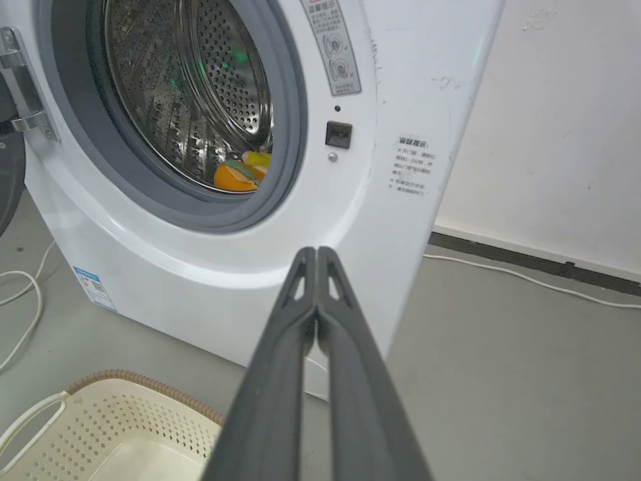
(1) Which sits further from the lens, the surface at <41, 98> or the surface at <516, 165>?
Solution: surface at <516, 165>
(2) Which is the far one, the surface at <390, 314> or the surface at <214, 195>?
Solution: surface at <214, 195>
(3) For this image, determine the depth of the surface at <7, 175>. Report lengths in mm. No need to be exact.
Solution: 400
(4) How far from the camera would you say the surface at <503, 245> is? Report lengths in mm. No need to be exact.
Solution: 845
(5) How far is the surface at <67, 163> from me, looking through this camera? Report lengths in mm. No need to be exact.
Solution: 455
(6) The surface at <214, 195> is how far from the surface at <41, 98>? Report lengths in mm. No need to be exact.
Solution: 247
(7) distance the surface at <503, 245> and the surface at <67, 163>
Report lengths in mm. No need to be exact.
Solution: 927
